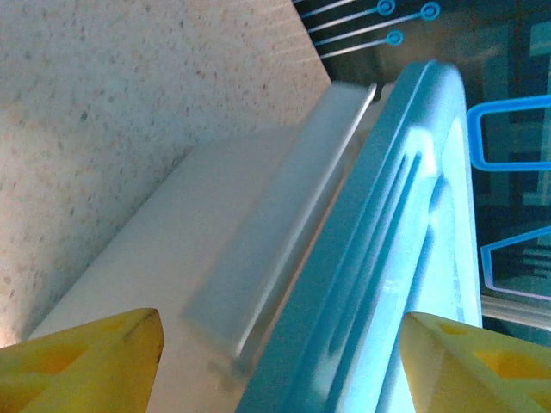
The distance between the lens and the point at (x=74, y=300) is 18.6 centimeters.
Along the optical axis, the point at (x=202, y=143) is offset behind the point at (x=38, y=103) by 8.8 centimeters.
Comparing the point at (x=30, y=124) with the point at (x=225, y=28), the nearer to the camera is the point at (x=30, y=124).
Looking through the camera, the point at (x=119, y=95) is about 21.2 centimeters away.
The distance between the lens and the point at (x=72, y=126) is 19.2 centimeters.
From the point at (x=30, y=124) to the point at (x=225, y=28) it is 17.2 centimeters.
